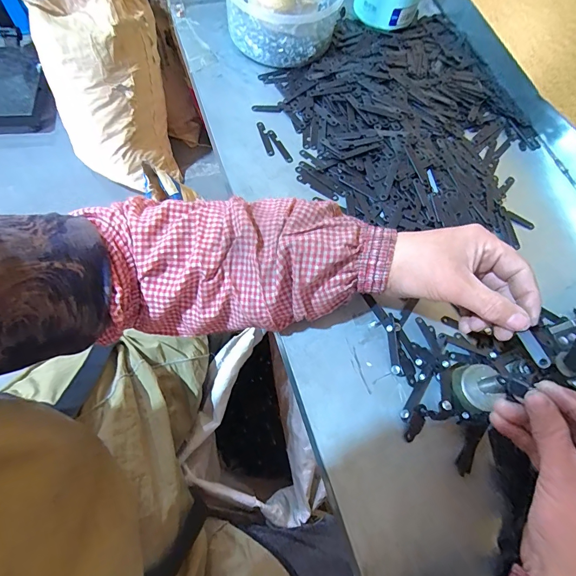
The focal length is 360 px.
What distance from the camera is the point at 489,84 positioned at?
18.61 inches

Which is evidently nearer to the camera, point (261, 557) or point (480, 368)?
point (480, 368)

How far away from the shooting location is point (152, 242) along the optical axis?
0.916ft

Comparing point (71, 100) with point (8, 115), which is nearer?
point (71, 100)

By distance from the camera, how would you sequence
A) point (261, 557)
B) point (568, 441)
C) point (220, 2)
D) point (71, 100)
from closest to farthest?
1. point (568, 441)
2. point (261, 557)
3. point (220, 2)
4. point (71, 100)

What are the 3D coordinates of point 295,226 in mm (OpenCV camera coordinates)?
(6, -48, 277)

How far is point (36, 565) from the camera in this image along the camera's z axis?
201mm

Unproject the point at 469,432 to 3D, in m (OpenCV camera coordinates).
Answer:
(0.157, 0.125, 0.310)

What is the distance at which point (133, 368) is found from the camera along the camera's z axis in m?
0.512

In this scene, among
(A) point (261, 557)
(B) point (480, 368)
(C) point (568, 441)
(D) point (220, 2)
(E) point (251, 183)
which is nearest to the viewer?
(C) point (568, 441)

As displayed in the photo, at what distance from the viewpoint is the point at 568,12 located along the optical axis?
3.544 ft

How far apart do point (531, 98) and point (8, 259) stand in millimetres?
591

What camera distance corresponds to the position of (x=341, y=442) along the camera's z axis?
29.7 centimetres

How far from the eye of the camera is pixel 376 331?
0.339 m

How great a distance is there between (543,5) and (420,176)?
1255mm

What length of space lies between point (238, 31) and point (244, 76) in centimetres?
5.5

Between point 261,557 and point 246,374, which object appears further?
point 246,374

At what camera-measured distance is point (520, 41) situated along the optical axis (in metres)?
1.191

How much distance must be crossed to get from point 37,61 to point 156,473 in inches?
68.01

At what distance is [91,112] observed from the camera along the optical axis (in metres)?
1.062

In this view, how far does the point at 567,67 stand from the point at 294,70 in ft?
3.723

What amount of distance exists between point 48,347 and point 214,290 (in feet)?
0.399

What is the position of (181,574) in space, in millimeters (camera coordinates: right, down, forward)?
(-114, 308, 385)
